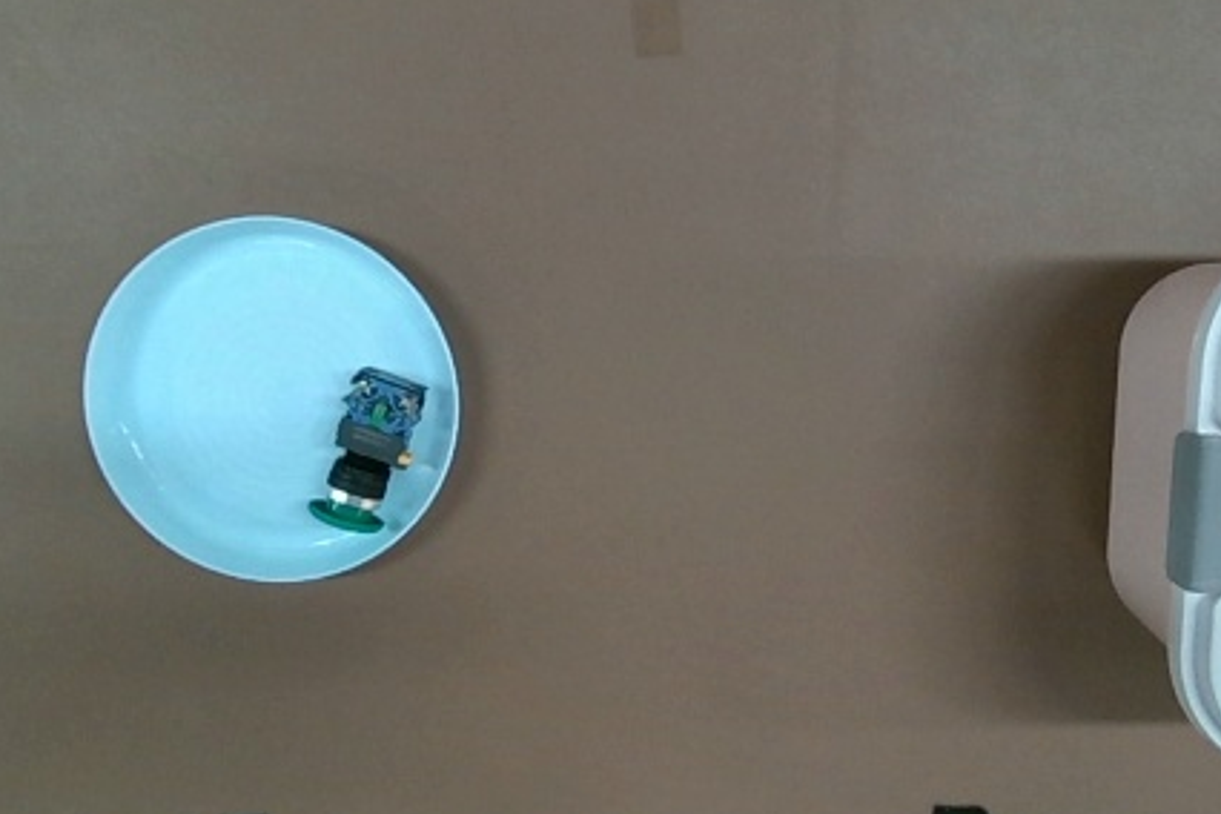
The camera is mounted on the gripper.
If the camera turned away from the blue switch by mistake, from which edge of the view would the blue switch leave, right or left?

left

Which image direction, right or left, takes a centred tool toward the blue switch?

left

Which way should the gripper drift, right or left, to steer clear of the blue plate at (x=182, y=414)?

right

